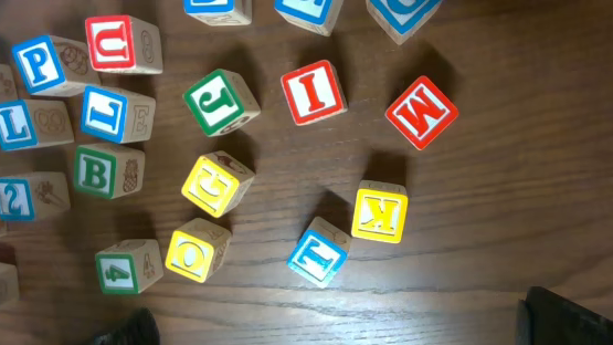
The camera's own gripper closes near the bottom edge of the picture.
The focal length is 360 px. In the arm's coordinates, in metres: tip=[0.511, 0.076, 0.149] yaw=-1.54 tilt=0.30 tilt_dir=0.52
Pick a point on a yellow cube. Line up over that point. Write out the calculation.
Yellow cube: pixel (382, 199)
Where the gripper would land: (359, 221)
Error right in the picture ≈ 0.013 m
Error up in the picture ≈ 0.014 m
Picture right, in the arm's axes = (cos(yaw), sin(yaw)) = (cos(-1.54), sin(-1.54)) = (0.031, -1.000)
Picture up, in the arm's axes = (-sin(yaw), cos(yaw)) = (1.000, 0.031)
Move = error right · picture right + error up · picture up = 0.013 · (0.031, -1.000) + 0.014 · (1.000, 0.031) = (0.014, -0.013) m
New position = tip + move = (0.511, 0.076) + (0.014, -0.013) = (0.525, 0.063) m
Length of the move = √(0.014² + (-0.013)²) = 0.019 m
Lined up to begin with (within 0.02 m)? 0.019 < 0.02, so yes
